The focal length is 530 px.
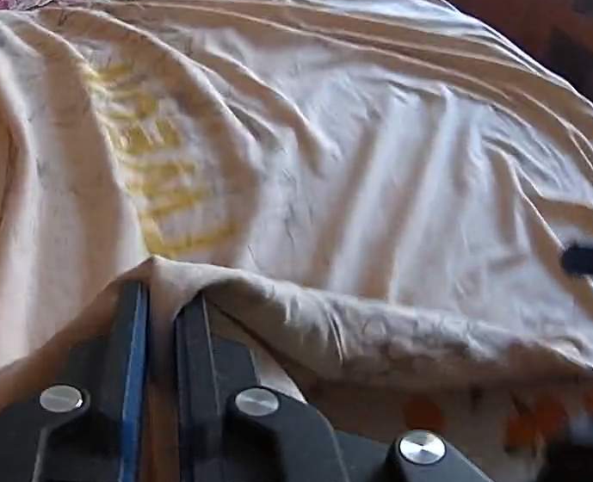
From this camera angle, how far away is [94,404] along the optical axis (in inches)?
3.10

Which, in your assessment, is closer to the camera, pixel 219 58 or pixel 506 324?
pixel 506 324

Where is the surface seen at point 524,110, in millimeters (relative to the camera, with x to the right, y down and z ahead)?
(201, -102, 418)

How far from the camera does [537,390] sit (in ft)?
0.769

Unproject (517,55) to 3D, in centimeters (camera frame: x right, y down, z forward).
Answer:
(23.0, -17.2, 47.7)

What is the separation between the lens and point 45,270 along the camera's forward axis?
221 millimetres

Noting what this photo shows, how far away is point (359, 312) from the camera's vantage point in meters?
0.160

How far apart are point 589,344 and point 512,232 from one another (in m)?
0.085

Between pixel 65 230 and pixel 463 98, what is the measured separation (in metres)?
0.320

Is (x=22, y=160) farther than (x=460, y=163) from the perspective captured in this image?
No

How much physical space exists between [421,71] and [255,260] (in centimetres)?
25.6

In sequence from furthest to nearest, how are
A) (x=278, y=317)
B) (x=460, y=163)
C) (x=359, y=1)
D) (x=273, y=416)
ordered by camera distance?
(x=359, y=1), (x=460, y=163), (x=278, y=317), (x=273, y=416)

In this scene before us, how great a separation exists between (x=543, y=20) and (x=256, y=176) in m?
1.345

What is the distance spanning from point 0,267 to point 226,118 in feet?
0.547

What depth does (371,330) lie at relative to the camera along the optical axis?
6.33 inches

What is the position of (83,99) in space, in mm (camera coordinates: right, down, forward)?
(-129, -86, 296)

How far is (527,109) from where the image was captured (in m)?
0.419

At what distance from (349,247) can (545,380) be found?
12.3 centimetres

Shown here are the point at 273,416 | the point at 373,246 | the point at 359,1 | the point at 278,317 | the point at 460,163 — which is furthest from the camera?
the point at 359,1

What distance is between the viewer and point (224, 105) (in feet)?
1.067

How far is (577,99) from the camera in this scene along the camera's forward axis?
1.408 ft

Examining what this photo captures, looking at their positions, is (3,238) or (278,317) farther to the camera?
(3,238)

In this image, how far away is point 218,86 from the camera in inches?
13.53
